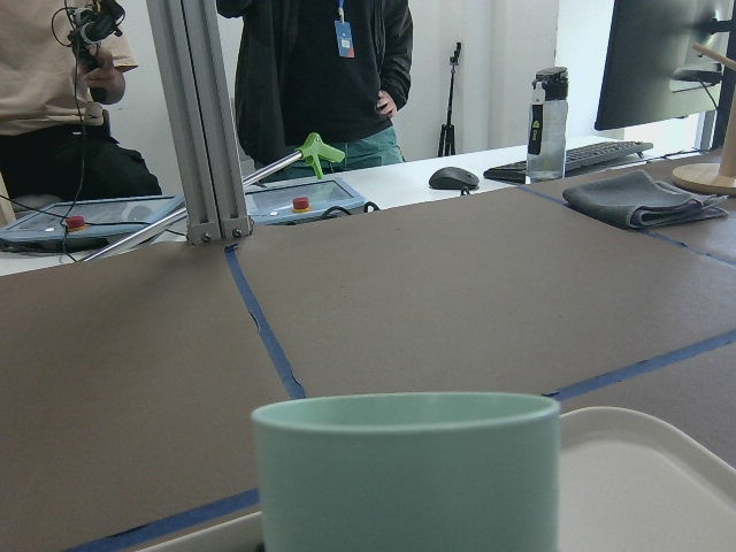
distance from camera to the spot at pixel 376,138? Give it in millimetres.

~1524 mm.

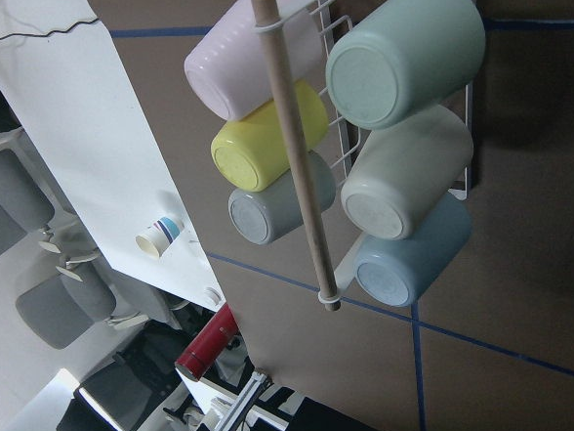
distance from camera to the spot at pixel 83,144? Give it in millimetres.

~1067 mm.

